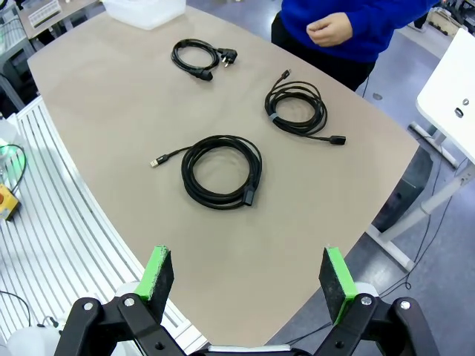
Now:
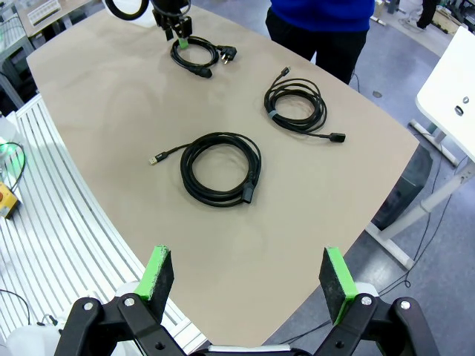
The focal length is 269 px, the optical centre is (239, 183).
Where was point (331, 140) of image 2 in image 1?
[331, 143]
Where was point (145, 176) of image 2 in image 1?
[146, 179]
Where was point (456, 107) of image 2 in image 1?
[456, 109]
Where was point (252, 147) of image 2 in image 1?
[253, 150]
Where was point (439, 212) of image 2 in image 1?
[439, 214]
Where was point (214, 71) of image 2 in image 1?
[214, 74]
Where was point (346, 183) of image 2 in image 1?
[346, 186]
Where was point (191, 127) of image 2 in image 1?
[192, 129]
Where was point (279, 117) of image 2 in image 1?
[280, 120]
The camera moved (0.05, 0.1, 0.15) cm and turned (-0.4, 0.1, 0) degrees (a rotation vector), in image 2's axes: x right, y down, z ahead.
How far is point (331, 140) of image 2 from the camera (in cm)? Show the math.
Match in image 1: (331, 143)
Lens distortion: too large to triangulate
Estimated depth ≈ 50.7 cm
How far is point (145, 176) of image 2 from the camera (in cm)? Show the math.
Match in image 1: (146, 179)
Lens distortion: small
Without the rotation = (146, 179) rotated by (0.4, -0.1, 0) degrees = (145, 177)
Disparity in y = 177 - 176 = 1 px, too small to triangulate
Estimated depth ≈ 48.0 cm
